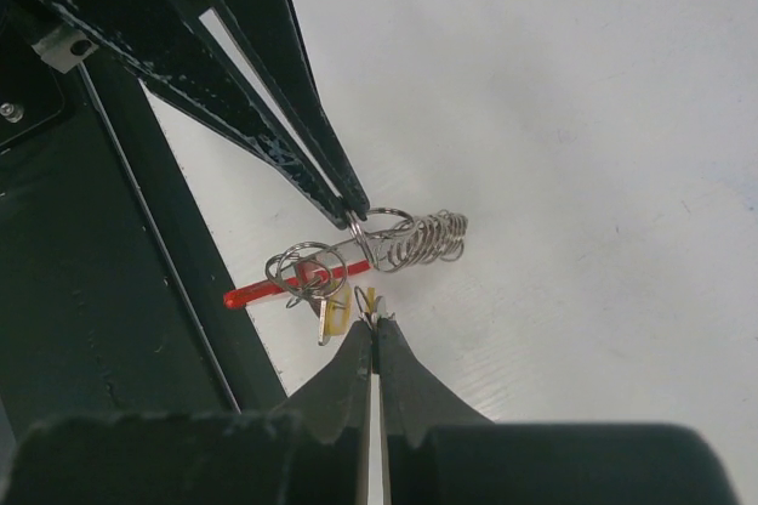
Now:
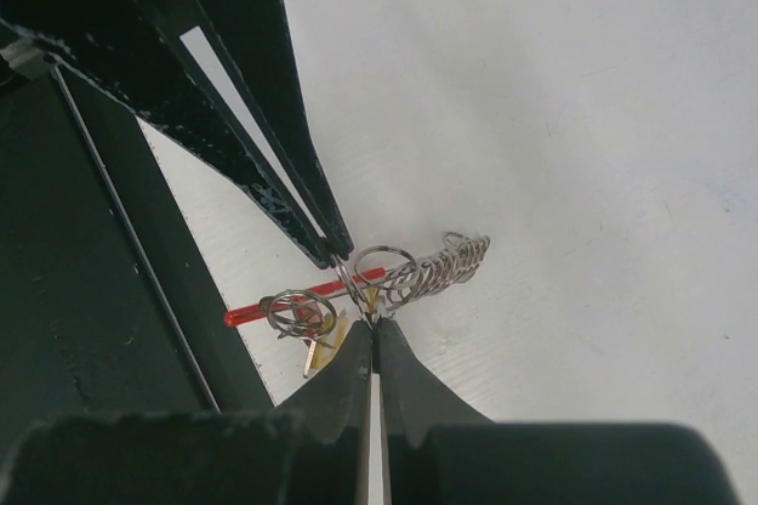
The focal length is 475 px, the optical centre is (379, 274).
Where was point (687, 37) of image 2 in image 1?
[697, 39]
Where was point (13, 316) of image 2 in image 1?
[55, 327]
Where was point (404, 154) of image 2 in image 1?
[417, 165]
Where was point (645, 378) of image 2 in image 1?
[671, 382]
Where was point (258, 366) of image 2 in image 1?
[279, 372]
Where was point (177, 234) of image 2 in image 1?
[204, 248]
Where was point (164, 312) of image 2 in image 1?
[191, 322]
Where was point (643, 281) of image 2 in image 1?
[664, 282]
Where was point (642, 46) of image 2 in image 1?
[651, 51]
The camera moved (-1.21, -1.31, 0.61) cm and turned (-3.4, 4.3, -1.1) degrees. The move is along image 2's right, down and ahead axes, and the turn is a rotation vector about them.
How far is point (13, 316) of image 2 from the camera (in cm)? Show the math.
Same point in image 1: (55, 327)
Lens distortion: small
Without the rotation = (55, 327) rotated by (3.4, -4.3, 1.1) degrees = (1, 294)
Parallax in y = 294 − 316 = -22 px
Pixels from centre = 294 − 274 = 20 px
Depth = (focal length × move down − pixels from centre × move ahead) ÷ parallax = (475 × (-1.31) − 20 × 0.61) ÷ (-22) = (-622.25 − 12.2) ÷ (-22) = -634.45 ÷ (-22) = 28.8 cm
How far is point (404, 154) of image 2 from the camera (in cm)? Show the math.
Same point in image 1: (417, 165)
Lens distortion: small
Without the rotation = (417, 165) rotated by (3.4, -4.3, 1.1) degrees = (384, 136)
Parallax in x = 384 − 404 = -20 px
Pixels from centre = 384 − 379 = 5 px
Depth = (focal length × move right − pixels from centre × move ahead) ÷ parallax = (475 × (-1.21) − 5 × 0.61) ÷ (-20) = (-574.75 − 3.05) ÷ (-20) = -577.8 ÷ (-20) = 28.9 cm
